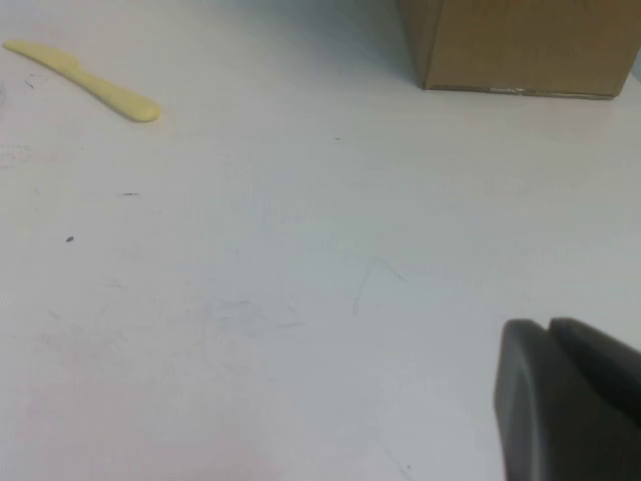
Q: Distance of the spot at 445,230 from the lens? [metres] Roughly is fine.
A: 0.35 metres.
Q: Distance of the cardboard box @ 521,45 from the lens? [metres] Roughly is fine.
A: 0.45 metres.
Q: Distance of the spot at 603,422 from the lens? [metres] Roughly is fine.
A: 0.08 metres.
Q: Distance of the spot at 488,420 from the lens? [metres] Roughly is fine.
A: 0.25 metres.
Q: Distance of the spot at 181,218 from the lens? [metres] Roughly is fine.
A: 0.34 metres.
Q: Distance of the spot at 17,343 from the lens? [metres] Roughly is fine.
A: 0.27 metres.
